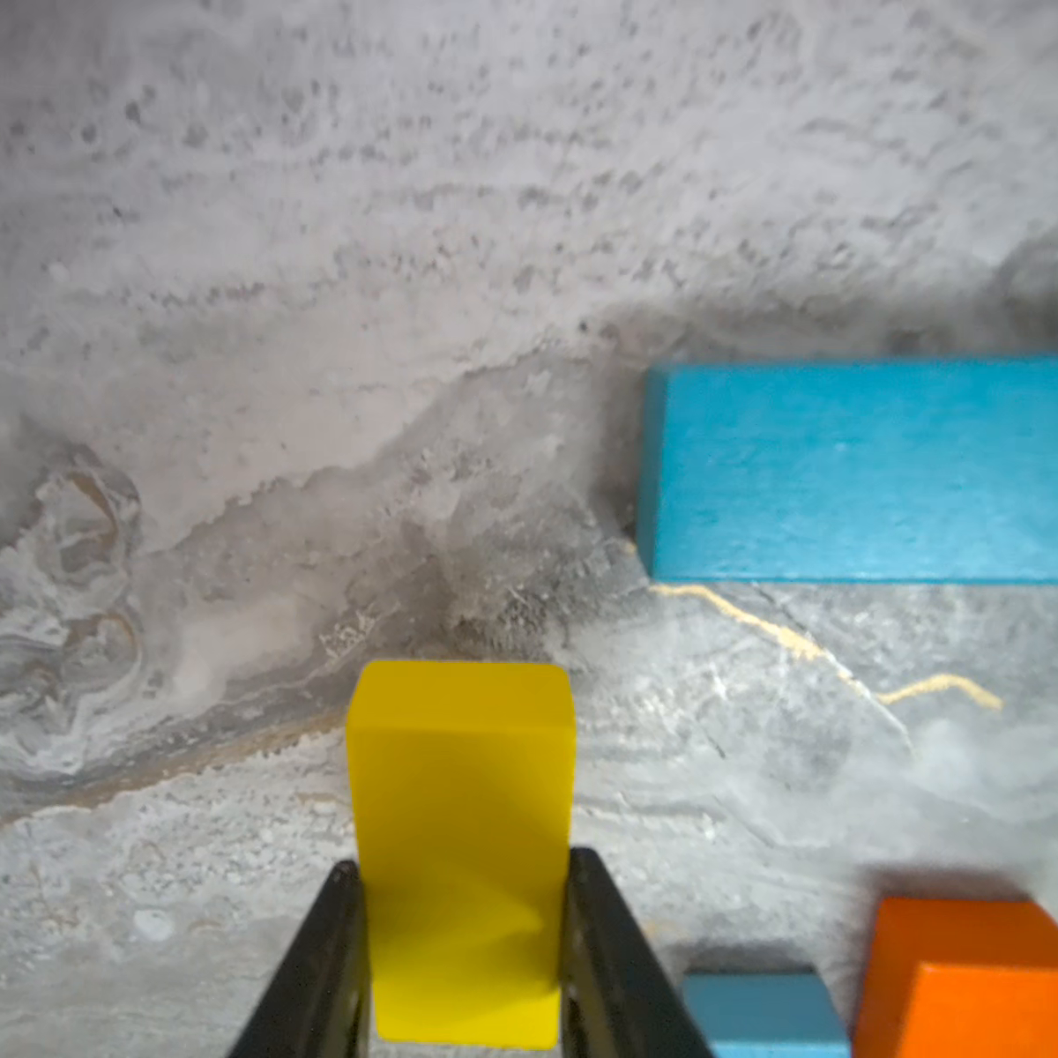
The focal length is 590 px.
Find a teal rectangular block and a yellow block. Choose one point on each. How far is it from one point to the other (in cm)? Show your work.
Teal rectangular block: at (1039, 468), depth ≈ 7.6 cm
Yellow block: at (458, 733), depth ≈ 7.5 cm
Offset across the image ≈ 8.1 cm
Depth offset = 7.6 - 7.5 = 0.1 cm
Total distance = sqrt(offset across the image^2 + depth offset^2) = sqrt(8.1^2 + 0.1^2) = 8.1 cm
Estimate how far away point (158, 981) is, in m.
0.152
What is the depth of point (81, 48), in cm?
8.7
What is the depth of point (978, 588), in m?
0.097
